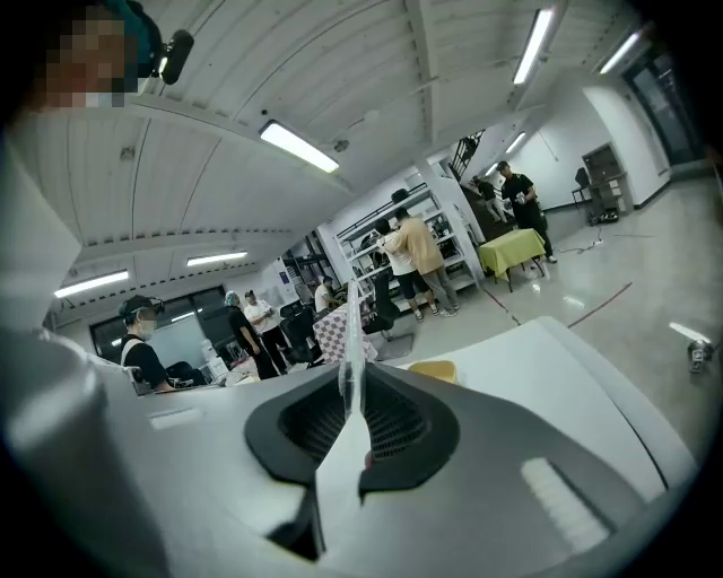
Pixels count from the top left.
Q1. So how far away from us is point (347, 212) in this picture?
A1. About 733.6 cm

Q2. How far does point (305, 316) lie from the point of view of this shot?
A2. About 228.5 cm

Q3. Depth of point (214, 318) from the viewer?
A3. About 370.6 cm

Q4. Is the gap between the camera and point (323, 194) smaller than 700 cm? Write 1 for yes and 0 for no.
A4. 1

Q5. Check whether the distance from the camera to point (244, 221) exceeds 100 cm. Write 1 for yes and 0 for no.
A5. 1

